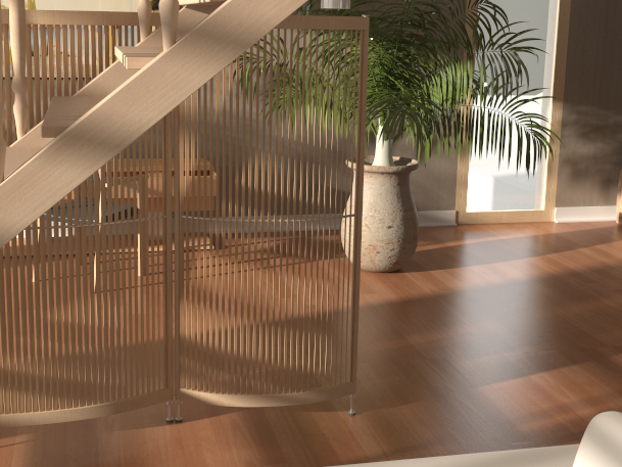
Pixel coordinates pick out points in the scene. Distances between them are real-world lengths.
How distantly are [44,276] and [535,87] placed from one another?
5121 millimetres

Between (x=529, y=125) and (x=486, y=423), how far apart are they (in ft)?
8.73

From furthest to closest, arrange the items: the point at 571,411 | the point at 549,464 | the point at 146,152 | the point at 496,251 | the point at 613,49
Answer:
the point at 613,49 > the point at 496,251 > the point at 571,411 > the point at 146,152 > the point at 549,464

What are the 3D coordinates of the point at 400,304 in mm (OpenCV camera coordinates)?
(527, 412, 5356)

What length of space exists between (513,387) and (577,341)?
79 centimetres

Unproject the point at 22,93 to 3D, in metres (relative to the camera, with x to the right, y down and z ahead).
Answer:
(-0.97, -0.47, 3.02)

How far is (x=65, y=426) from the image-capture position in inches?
144

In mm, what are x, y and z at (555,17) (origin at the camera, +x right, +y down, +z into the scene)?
(1969, -1740, 7291)

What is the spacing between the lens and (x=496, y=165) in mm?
7466

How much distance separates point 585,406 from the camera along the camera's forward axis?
13.1ft

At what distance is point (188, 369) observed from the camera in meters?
3.67

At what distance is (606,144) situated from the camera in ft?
25.1

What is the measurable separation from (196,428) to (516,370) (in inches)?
63.5

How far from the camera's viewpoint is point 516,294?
5.60m

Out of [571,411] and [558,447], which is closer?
[558,447]

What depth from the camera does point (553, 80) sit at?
741 centimetres

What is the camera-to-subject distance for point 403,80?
5.69m

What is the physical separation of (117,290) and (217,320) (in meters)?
0.41

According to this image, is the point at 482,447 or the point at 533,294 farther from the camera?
the point at 533,294

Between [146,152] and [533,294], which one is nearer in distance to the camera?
[146,152]

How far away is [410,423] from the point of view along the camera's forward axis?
149 inches

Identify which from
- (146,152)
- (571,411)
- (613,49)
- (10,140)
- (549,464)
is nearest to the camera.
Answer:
(549,464)

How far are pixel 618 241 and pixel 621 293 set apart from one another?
1463mm
